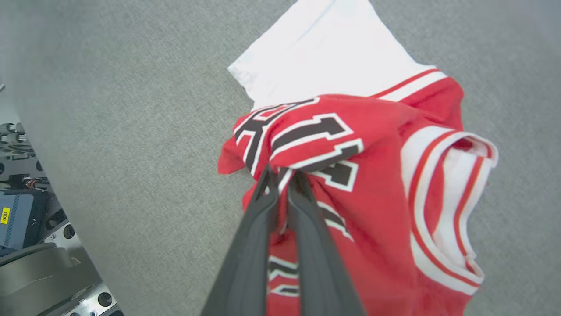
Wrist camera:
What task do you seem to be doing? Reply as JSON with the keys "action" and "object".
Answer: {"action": "grasping or handling", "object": "crumpled fabric"}
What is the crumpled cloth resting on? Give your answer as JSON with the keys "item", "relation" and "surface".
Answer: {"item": "crumpled cloth", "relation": "on", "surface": "grey tabletop"}
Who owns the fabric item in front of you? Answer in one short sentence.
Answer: I can't tell from the photo who owns it.
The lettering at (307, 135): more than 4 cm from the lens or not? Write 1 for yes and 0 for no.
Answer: 1
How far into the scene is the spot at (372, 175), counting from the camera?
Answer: around 10.3 cm
